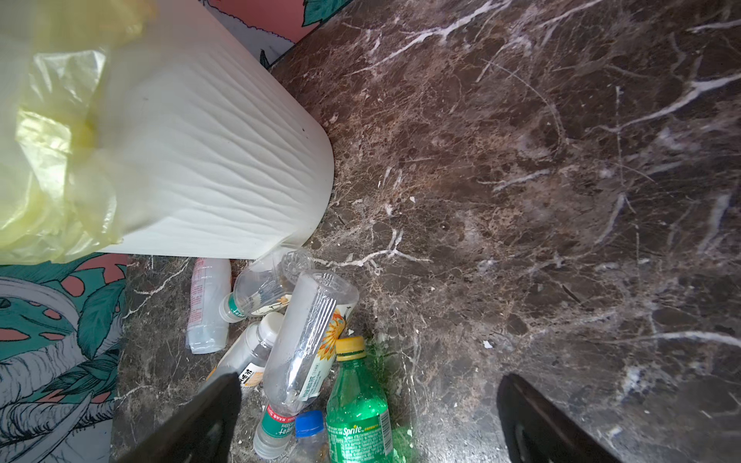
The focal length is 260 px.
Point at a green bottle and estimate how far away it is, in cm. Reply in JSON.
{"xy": [359, 423], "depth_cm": 23.2}
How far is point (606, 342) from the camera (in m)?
0.20
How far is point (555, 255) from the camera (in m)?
0.23
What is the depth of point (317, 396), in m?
0.30
